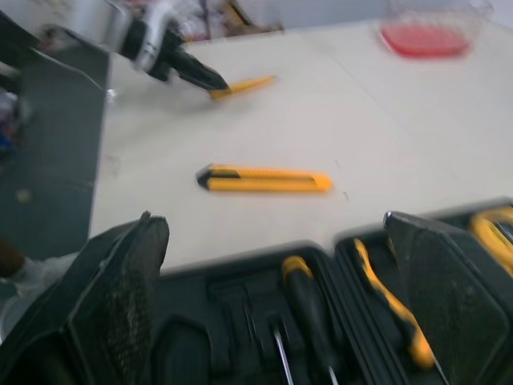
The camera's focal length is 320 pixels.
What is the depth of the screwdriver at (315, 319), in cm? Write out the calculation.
Real size ≈ 1.8 cm
Opposite edges: (301, 325), (326, 316)
Size in the image = √((326 − 301)² + (325 − 316)²) = 27 px
Distance from the camera = focal length × real size ÷ size in the image = 320 × 1.8 ÷ 27 = 21.3 cm
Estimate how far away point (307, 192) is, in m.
0.324
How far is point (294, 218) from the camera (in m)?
0.301
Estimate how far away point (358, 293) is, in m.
0.225
